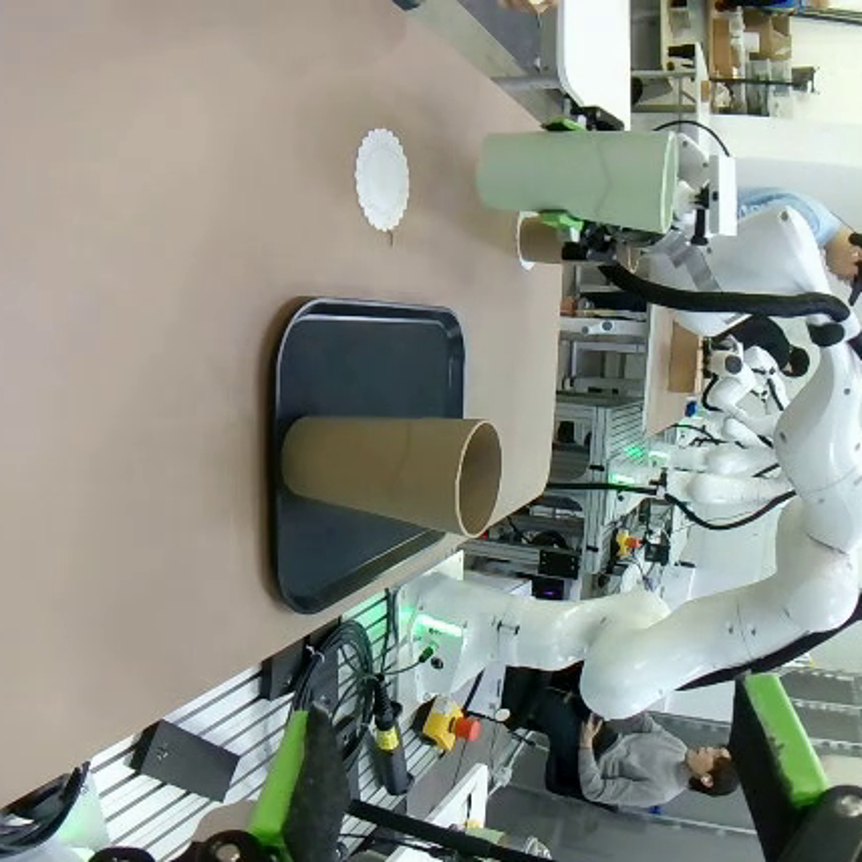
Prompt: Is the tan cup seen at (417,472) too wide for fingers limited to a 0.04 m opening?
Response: Yes.

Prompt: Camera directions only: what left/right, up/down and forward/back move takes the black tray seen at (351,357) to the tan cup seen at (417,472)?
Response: 0.072 m to the right, 0.105 m down, 0.130 m back.

